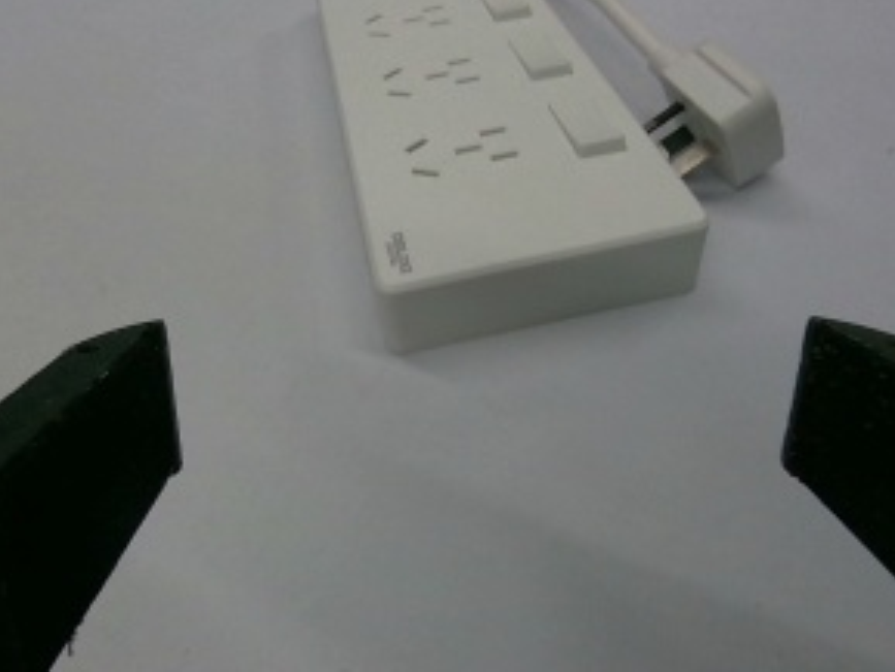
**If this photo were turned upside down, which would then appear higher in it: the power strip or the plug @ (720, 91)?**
the power strip

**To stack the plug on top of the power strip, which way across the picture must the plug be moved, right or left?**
left

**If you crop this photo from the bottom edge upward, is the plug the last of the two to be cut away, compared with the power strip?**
yes

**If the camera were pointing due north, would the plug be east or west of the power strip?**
east

